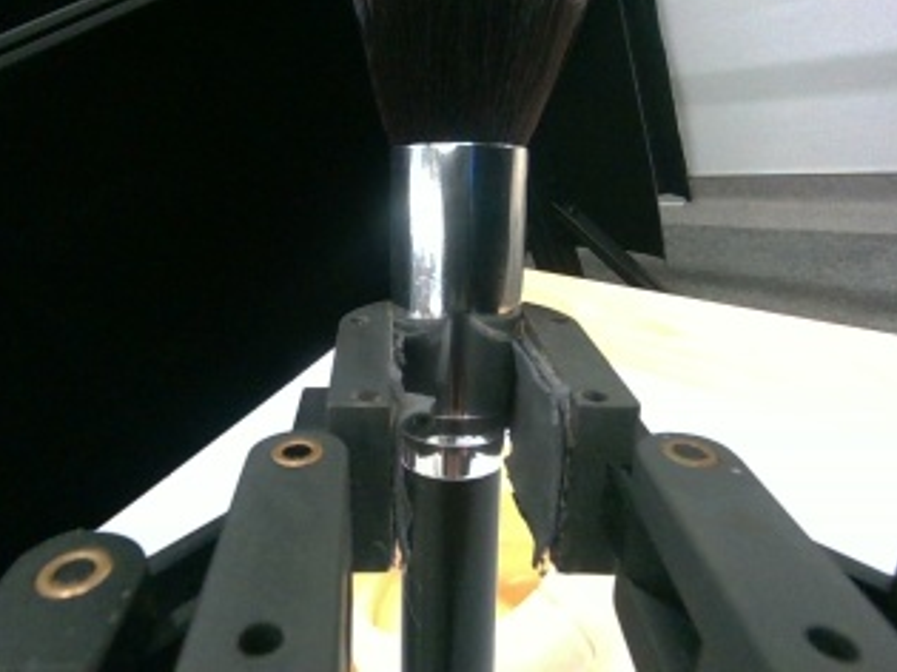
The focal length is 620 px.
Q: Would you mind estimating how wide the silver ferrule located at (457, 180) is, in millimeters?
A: 20 mm
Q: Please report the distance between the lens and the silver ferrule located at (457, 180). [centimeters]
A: 9.0 cm
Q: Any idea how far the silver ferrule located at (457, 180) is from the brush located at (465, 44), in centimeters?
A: 1.8 cm
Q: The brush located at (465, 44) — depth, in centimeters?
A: 8.3 cm
